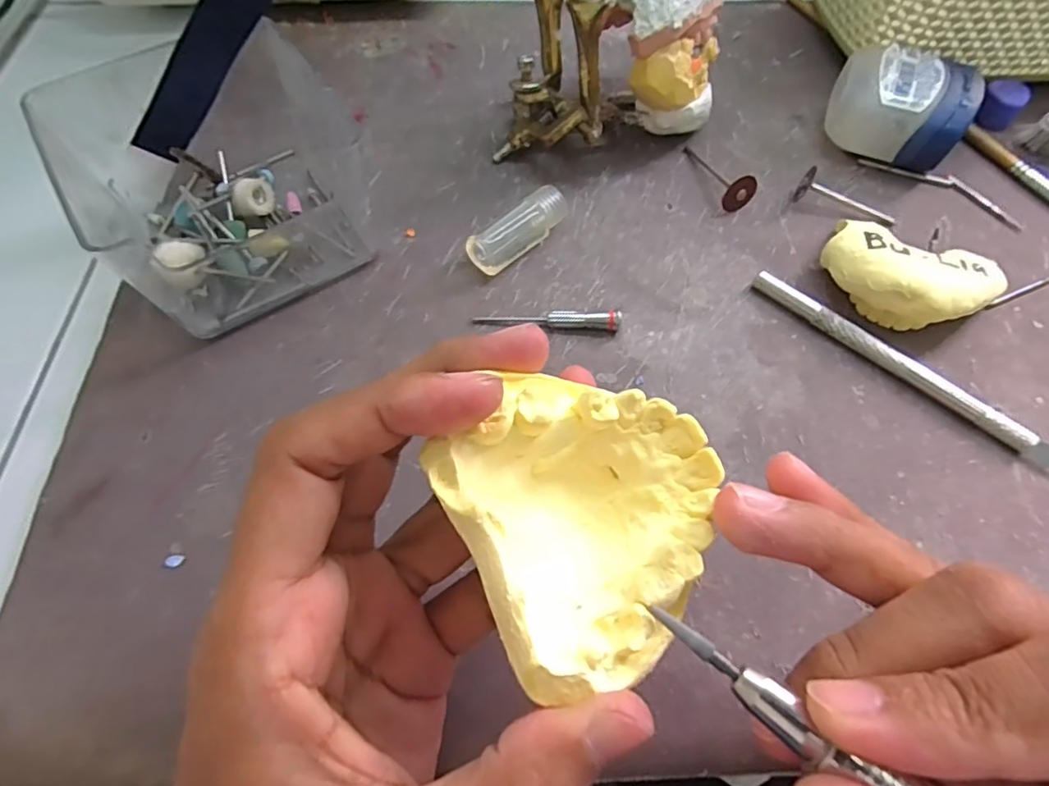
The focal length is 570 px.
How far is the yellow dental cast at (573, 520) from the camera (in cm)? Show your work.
Edges: (556, 376), (556, 707)
True size parallel to the image plane ~ 7.4 cm
Size in the image = 707 - 376 = 331 px
Depth = focal length * true size / size in the image = 570 * 7.4 / 331 = 12.7 cm
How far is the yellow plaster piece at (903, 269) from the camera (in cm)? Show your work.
Edges: (827, 239), (1004, 292)
True size parallel to the image plane ~ 7.5 cm
Size in the image = sqrt((1004 - 827)**2 + (292 - 239)**2) = 185 px
Depth = focal length * true size / size in the image = 570 * 7.5 / 185 = 23.1 cm
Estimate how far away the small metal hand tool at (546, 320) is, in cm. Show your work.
Edges: (474, 317), (619, 326)
True size parallel to the image plane ~ 5.9 cm
Size in the image = sqrt((619 - 474)**2 + (326 - 317)**2) = 145 px
Depth = focal length * true size / size in the image = 570 * 5.9 / 145 = 23.2 cm
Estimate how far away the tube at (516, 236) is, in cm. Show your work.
Edges: (472, 263), (564, 197)
True size parallel to the image plane ~ 5.0 cm
Size in the image = sqrt((564 - 472)**2 + (263 - 197)**2) = 113 px
Depth = focal length * true size / size in the image = 570 * 5.0 / 113 = 25.2 cm
